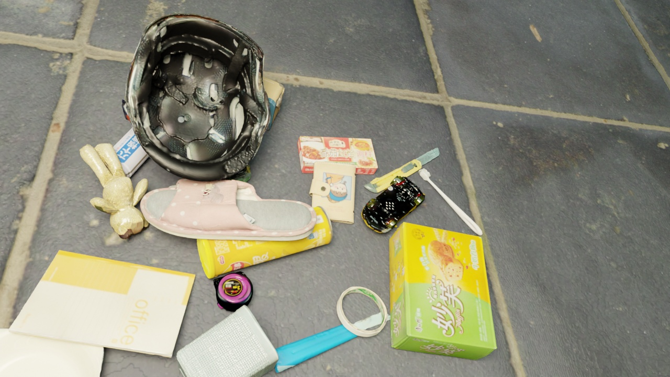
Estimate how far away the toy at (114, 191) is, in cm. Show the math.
Opposite edges: (80, 148), (147, 226)
Actual span ≈ 16.0 cm
Apparent span = sqrt((147 - 80)^2 + (226 - 148)^2) = 103 px
Focal length ≈ 480 px
Depth = focal length * actual span / apparent span = 480 * 16.0 / 103 = 74.6 cm
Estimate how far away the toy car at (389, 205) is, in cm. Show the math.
Opposite edges: (368, 226), (415, 184)
Actual span ≈ 12.1 cm
Apparent span = sqrt((415 - 368)^2 + (226 - 184)^2) = 63 px
Depth = focal length * actual span / apparent span = 480 * 12.1 / 63 = 92.2 cm
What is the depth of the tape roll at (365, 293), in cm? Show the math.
Opposite edges: (336, 311), (387, 311)
Actual span ≈ 8.4 cm
Apparent span = 387 - 336 = 51 px
Depth = focal length * actual span / apparent span = 480 * 8.4 / 51 = 79.1 cm
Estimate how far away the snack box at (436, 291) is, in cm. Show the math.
Opposite edges: (443, 229), (443, 355)
Actual span ≈ 21.6 cm
Apparent span = 355 - 229 = 126 px
Depth = focal length * actual span / apparent span = 480 * 21.6 / 126 = 82.3 cm
